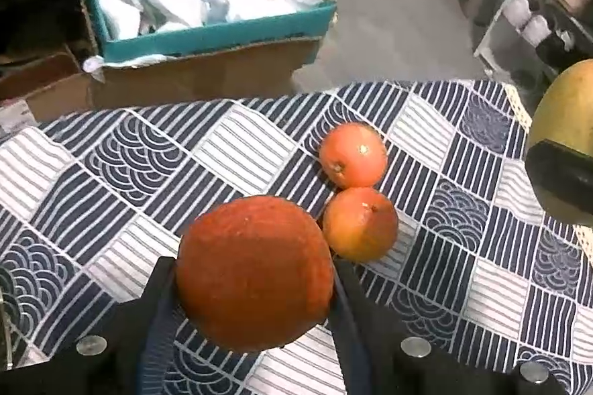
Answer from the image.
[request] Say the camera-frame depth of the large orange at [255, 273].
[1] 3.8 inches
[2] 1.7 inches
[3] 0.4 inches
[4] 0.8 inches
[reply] [1]
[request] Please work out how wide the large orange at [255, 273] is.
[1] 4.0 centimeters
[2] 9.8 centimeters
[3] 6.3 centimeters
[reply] [1]
